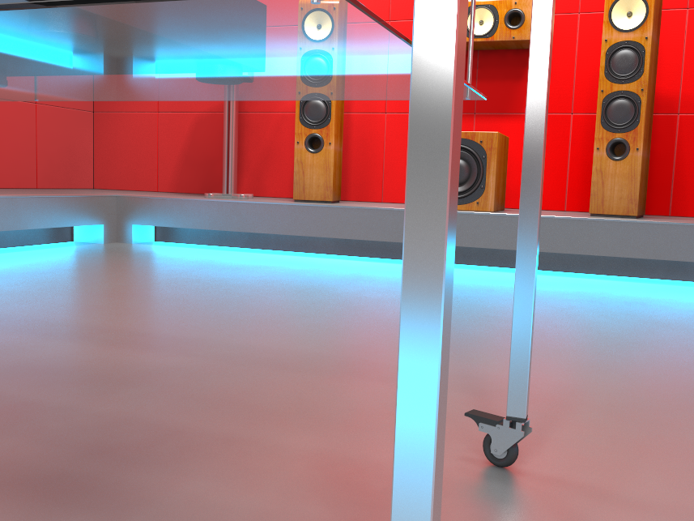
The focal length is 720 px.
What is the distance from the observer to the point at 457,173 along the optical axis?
404 mm

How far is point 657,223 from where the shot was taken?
2.86 m

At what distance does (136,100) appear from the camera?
1.07m

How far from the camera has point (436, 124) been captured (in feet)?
1.27

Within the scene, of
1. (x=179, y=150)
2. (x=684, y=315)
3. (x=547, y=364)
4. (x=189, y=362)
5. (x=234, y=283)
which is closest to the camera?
(x=189, y=362)

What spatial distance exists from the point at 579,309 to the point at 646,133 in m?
1.31

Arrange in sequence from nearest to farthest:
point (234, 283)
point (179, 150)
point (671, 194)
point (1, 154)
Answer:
point (234, 283), point (671, 194), point (1, 154), point (179, 150)

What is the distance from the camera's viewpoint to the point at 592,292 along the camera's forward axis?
2.58 m

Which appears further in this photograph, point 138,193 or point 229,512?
point 138,193

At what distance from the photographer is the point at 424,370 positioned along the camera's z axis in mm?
403

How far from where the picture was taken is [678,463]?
0.98m

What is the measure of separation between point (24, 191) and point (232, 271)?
1.56 m

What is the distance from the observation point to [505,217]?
306 centimetres

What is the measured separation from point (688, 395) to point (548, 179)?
2.56m

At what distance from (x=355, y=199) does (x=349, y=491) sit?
131 inches

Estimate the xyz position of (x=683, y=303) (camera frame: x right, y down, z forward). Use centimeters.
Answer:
(113, 14, 241)

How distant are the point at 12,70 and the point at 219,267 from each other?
6.95 ft

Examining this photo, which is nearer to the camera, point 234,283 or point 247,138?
point 234,283

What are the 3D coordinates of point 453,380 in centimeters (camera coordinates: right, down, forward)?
(20, 23, 136)

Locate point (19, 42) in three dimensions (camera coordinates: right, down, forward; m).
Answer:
(-0.28, -0.19, 0.62)

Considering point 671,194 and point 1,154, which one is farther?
point 1,154

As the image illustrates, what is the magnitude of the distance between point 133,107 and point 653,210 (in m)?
3.15

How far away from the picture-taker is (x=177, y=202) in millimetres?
3622
